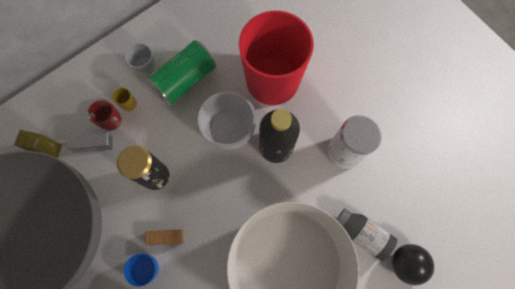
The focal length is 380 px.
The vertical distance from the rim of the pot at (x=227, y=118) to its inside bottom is 6.0 centimeters.
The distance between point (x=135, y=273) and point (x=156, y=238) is 7.0 centimeters.
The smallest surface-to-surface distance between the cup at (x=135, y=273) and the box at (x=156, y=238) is 1.3 centimeters.
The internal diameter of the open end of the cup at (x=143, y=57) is 4.9 centimeters.
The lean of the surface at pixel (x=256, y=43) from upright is 3°.
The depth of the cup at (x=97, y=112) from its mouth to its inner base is 4.9 centimeters.
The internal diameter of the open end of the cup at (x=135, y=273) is 5.1 centimeters.
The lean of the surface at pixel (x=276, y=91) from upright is 3°.
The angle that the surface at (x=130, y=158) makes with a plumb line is 90°.
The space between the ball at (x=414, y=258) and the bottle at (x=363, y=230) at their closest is 0.8 centimeters.
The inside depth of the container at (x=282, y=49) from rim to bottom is 14.2 centimeters.
